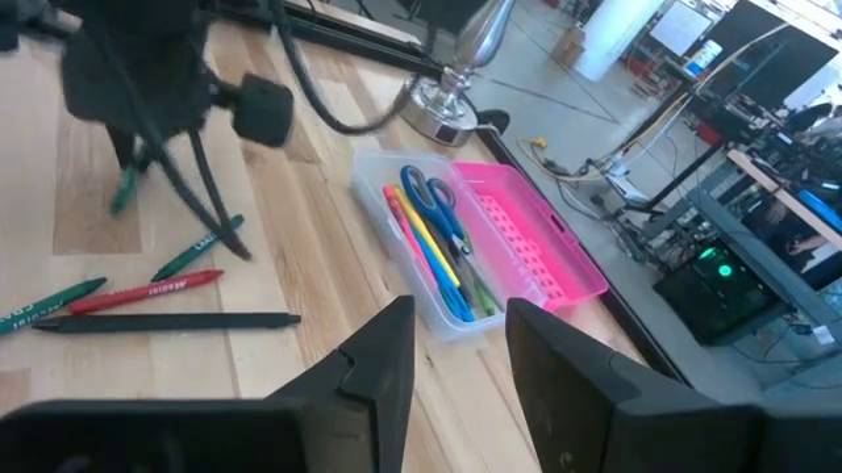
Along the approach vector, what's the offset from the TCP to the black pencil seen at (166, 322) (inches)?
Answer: 5.1 in
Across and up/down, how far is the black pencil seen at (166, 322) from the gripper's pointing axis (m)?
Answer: left 0.167 m, down 0.083 m
